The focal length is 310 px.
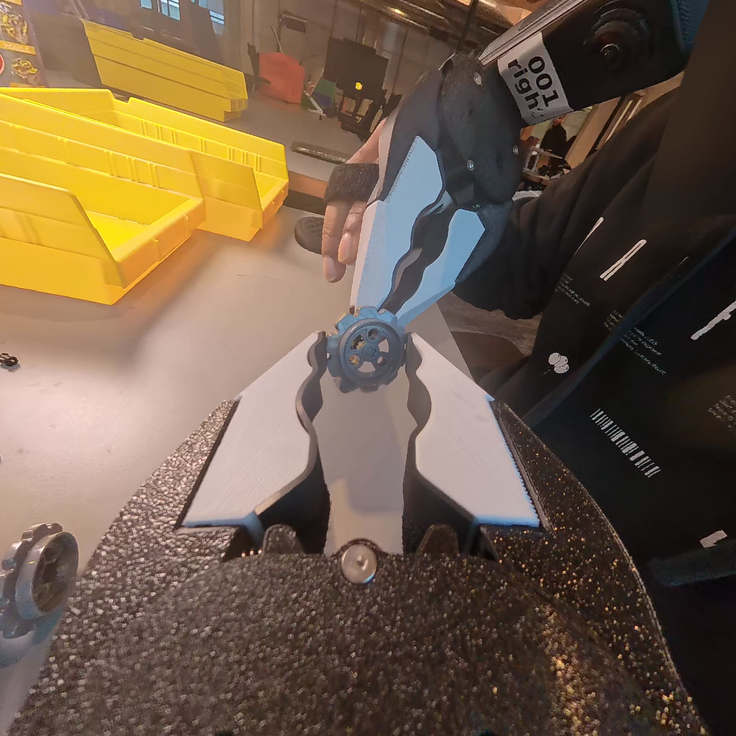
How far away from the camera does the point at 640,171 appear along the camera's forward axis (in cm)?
24.6

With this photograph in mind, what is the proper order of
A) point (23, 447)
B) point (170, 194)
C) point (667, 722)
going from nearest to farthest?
1. point (667, 722)
2. point (23, 447)
3. point (170, 194)

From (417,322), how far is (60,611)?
15.15 inches

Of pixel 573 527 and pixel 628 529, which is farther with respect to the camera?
pixel 628 529

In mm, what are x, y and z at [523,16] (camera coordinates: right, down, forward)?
(2146, -4867, 4273)

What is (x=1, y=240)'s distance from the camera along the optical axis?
0.24m

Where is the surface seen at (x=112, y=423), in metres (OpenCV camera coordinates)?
(-0.171, 0.037, 0.207)

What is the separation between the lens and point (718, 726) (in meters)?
0.15

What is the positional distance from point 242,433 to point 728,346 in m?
0.25

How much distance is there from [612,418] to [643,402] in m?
0.02

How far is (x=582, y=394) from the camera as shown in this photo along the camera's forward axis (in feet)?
0.76

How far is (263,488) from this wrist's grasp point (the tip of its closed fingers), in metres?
0.10

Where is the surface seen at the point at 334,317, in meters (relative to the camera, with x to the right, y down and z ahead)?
(-0.040, -0.061, 0.374)

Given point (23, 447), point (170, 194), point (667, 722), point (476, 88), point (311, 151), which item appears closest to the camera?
point (667, 722)

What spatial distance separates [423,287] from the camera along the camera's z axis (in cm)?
16.2

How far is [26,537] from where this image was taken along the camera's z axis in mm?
127

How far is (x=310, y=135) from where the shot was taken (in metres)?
1.01

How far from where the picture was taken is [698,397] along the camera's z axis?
6.83 inches

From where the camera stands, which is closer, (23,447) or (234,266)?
(23,447)

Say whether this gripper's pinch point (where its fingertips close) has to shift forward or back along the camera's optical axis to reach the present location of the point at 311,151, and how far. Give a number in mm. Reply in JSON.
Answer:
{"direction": "forward", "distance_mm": 590}

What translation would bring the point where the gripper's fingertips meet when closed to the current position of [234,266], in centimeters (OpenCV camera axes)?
(-17.3, -11.6, 24.6)

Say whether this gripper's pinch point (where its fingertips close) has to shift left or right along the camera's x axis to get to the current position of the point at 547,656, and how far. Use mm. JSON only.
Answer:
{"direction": "right", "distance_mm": 25}

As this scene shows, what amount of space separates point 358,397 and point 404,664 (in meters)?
0.25

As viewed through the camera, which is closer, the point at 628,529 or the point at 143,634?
the point at 143,634

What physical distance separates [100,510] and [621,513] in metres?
0.31

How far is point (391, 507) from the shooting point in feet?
0.71

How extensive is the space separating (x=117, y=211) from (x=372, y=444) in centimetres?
44.9
